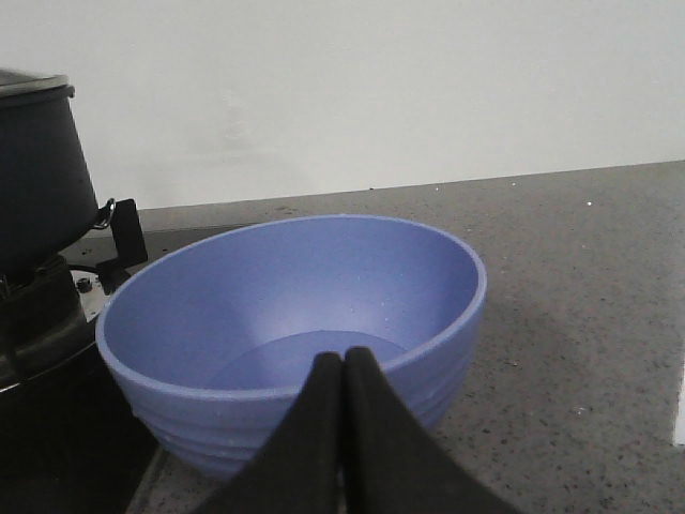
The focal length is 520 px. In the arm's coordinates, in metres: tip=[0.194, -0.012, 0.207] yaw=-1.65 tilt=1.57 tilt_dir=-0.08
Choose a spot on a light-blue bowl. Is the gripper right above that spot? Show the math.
Light-blue bowl: pixel (294, 333)
Going straight down, the gripper lands: below the picture
Offset right in the picture ≈ -0.035 m
Offset up in the picture ≈ 0.148 m
Picture right, in the arm's axes = (cos(yaw), sin(yaw)) = (cos(-1.65), sin(-1.65)) = (-0.079, -0.997)
Picture up, in the arm's axes = (-sin(yaw), cos(yaw)) = (0.997, -0.079)
Move = offset right × picture right + offset up × picture up = -0.035 × (-0.079, -0.997) + 0.148 × (0.997, -0.079) = (0.150, 0.023) m
Goal = tip + move = (0.194, -0.012) + (0.150, 0.023) = (0.344, 0.011) m
Distance to move = √(0.150² + 0.023²) = 0.152 m
Lined up (within 0.02 m)? 0.152 ≥ 0.02, so no
